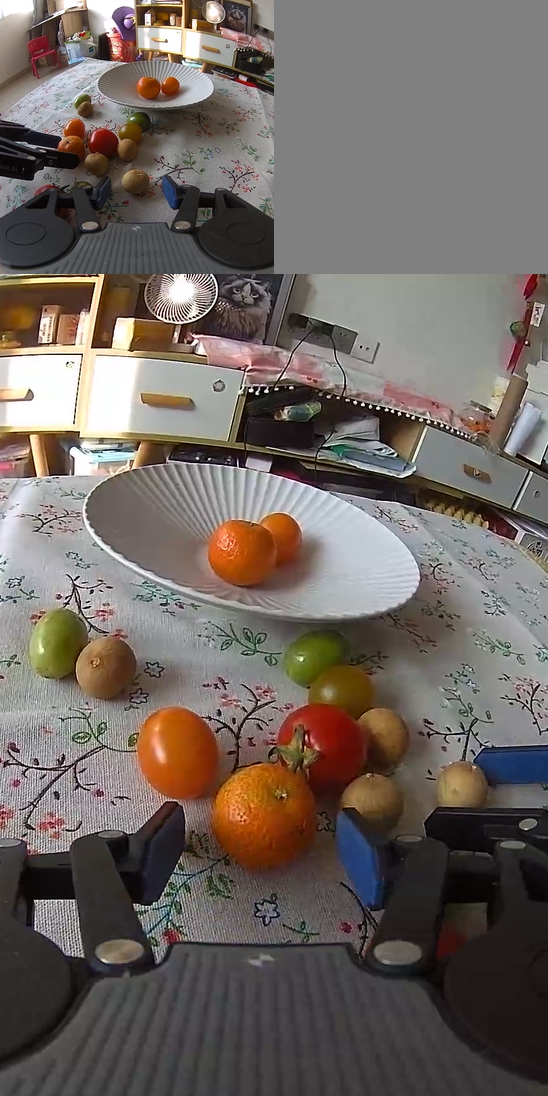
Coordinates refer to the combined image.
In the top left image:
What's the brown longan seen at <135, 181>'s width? 2.7 centimetres.
